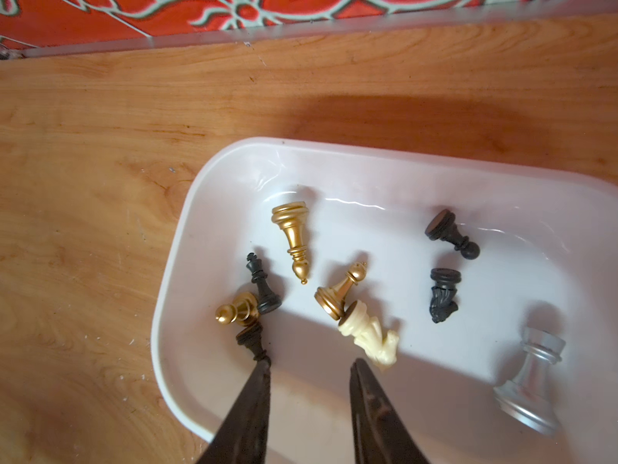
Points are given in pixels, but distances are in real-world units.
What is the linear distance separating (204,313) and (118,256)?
0.156 m

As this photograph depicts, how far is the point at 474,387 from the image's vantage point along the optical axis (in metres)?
0.162

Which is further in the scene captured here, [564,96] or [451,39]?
[451,39]

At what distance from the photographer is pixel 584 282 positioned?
0.456ft

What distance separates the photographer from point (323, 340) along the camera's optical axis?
0.196 metres

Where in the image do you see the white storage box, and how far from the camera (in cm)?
[173, 281], 17.1 cm

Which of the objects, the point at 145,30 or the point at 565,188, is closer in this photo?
the point at 565,188

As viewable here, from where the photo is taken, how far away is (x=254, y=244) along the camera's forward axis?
0.223 m

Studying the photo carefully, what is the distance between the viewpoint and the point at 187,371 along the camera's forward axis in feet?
0.557

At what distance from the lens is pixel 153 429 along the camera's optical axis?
237mm

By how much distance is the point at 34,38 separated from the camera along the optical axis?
0.402 m

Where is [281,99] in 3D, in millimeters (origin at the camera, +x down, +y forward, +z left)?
(-116, 241, 26)

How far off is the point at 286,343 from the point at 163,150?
0.228 meters

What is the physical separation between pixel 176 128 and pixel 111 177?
99mm

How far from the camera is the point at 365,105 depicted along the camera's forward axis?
21.4 centimetres

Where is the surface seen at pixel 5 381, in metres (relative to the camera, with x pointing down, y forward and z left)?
(0.163, 0.310, 0.355)

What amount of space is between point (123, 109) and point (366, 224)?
321 millimetres

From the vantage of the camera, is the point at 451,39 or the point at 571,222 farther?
the point at 451,39
